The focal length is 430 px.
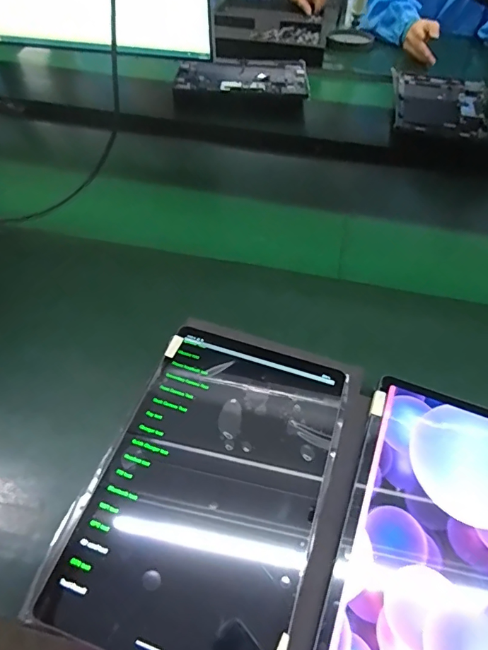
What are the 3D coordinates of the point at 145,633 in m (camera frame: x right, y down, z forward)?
(-0.064, 0.200, 0.279)

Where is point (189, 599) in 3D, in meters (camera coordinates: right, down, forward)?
(-0.037, 0.185, 0.291)

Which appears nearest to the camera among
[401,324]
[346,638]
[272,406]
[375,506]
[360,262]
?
[346,638]

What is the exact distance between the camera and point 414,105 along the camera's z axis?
796 millimetres

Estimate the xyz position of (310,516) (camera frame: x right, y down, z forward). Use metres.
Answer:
(0.050, 0.144, 0.325)

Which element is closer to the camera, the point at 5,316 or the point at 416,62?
the point at 5,316

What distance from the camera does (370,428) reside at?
1.197 ft

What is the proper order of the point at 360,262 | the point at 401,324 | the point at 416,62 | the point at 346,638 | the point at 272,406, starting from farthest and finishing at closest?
the point at 416,62, the point at 360,262, the point at 401,324, the point at 272,406, the point at 346,638

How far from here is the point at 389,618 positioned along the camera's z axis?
287 mm

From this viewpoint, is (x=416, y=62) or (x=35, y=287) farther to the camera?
(x=416, y=62)

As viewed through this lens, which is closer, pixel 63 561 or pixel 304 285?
pixel 63 561

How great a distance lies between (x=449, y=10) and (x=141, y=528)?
1.320 m

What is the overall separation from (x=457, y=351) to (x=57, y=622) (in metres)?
0.419

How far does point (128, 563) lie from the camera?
0.988 ft

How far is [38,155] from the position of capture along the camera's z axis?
79.8cm

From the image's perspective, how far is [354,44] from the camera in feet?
3.386

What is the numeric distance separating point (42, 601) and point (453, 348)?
1.383ft

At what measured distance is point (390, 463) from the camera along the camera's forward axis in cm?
34.6

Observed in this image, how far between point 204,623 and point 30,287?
1.270 ft

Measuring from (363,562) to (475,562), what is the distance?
0.081m

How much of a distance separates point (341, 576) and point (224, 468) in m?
0.112

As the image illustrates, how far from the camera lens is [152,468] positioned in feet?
1.111

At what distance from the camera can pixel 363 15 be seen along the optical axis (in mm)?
1055
